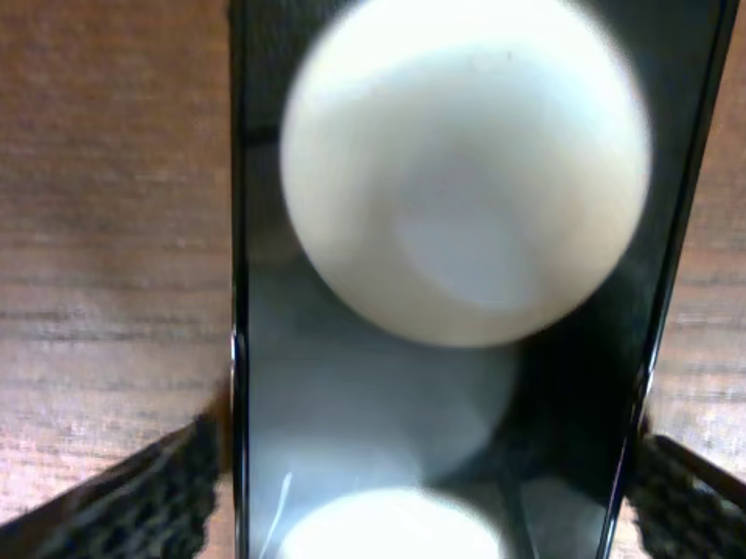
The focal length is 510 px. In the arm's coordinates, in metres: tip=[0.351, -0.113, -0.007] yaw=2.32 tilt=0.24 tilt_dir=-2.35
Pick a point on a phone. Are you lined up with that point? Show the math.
Phone: at (362, 404)
Where the gripper would land: (429, 457)
Offset right in the picture ≈ -0.013 m
Offset up in the picture ≈ 0.011 m
Picture right, in the arm's axes = (cos(yaw), sin(yaw)) = (cos(2.32), sin(2.32)) = (-0.681, 0.732)
Picture up, in the arm's axes = (-sin(yaw), cos(yaw)) = (-0.732, -0.681)
Move = offset right × picture right + offset up × picture up = -0.013 × (-0.681, 0.732) + 0.011 × (-0.732, -0.681) = (0.001, -0.017) m
Target = tip + move = (0.351, -0.113) + (0.001, -0.017) = (0.352, -0.130) m
Length of the move = √(0.001² + (-0.017)²) = 0.017 m
Lined up (within 0.02 m)? 0.017 < 0.02, so yes
